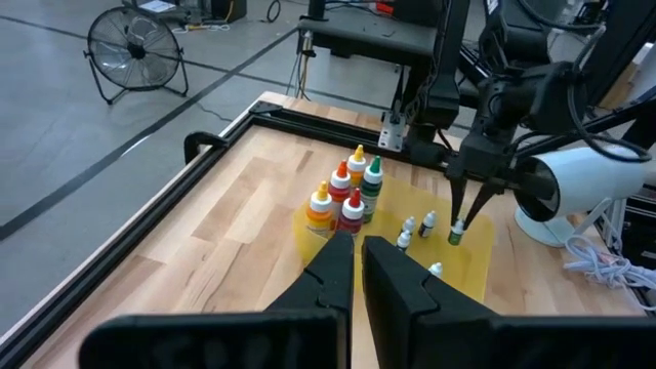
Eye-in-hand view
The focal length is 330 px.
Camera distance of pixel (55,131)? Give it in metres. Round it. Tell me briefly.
The camera is separated from pixel (55,131) by 2.03 m.

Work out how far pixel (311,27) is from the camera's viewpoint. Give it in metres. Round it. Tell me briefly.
The estimated depth of pixel (311,27) from the camera is 0.94 m.

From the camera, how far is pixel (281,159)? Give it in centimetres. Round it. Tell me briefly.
Measured from the camera, pixel (281,159) is 65 cm away.

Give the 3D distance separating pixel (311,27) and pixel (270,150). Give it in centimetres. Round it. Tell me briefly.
Going straight from pixel (311,27) to pixel (270,150) covers 47 cm.

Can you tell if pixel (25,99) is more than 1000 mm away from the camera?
Yes

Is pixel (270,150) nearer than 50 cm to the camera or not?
No

